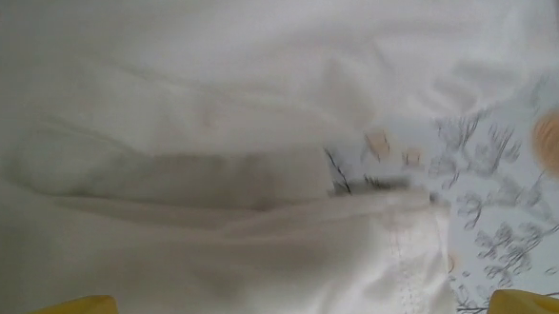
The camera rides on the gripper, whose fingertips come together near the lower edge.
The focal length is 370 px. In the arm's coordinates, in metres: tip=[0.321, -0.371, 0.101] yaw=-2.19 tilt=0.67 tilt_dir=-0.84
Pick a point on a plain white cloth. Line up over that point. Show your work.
Plain white cloth: pixel (165, 49)
Going straight down, the gripper lands at: (275, 286)
Offset right in the picture ≈ -0.051 m
Offset up in the picture ≈ 0.108 m
Picture right, in the arm's axes = (cos(yaw), sin(yaw)) = (cos(-2.19), sin(-2.19)) = (-0.580, -0.814)
Picture up, in the arm's axes = (-sin(yaw), cos(yaw)) = (0.814, -0.580)
Move = offset right × picture right + offset up × picture up = -0.051 × (-0.580, -0.814) + 0.108 × (0.814, -0.580) = (0.117, -0.021) m
Target = tip + move = (0.321, -0.371) + (0.117, -0.021) = (0.438, -0.392) m
Length of the move = √(0.117² + (-0.021)²) = 0.119 m
Lined up already (within 0.02 m)? 0.119 ≥ 0.02, so no
